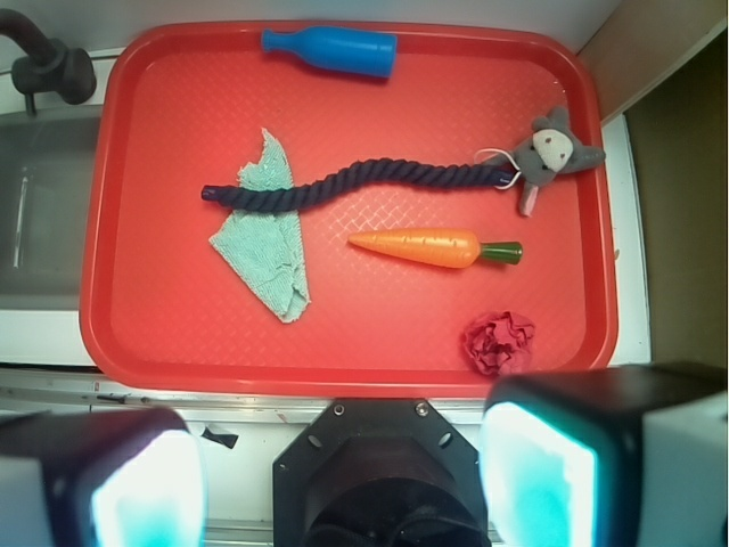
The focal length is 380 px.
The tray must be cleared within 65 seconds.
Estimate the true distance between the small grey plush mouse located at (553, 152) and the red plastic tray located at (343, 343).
approx. 21.1 centimeters
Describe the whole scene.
A red tray holds several loose items, including a blue bottle, a dark blue rope, a teal cloth, a toy carrot, a grey plush toy and a crumpled red ball. Part of a grey sink with a dark tap shows on the left. The gripper's parts are visible along the bottom edge.
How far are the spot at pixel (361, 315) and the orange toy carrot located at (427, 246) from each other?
approx. 7.1 centimeters
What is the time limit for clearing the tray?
65 seconds.
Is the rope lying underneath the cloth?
No, the rope lies across the top of the cloth.
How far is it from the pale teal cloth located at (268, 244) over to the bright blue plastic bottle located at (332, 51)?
approx. 15.8 centimeters
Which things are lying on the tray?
A bottle, a rope, a cloth, a toy carrot, a plush toy and a crumpled ball of material.
